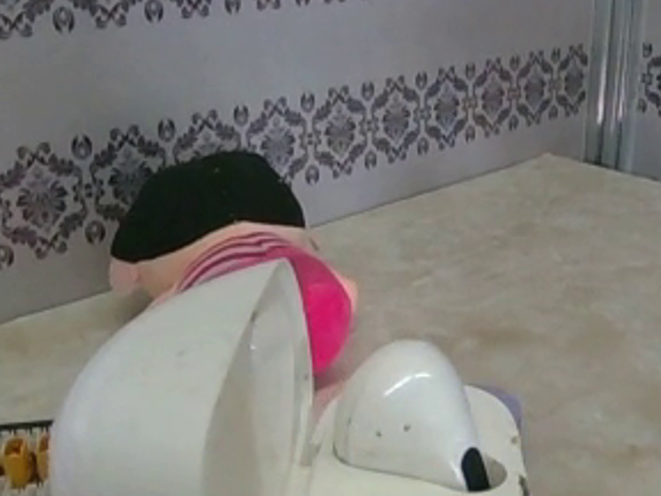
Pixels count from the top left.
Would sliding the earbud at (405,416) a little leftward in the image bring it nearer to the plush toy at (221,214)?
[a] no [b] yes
b
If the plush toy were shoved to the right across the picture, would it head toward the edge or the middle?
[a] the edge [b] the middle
b
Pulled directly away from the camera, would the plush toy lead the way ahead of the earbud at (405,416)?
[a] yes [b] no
a
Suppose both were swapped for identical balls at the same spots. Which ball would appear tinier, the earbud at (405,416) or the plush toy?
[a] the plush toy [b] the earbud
a
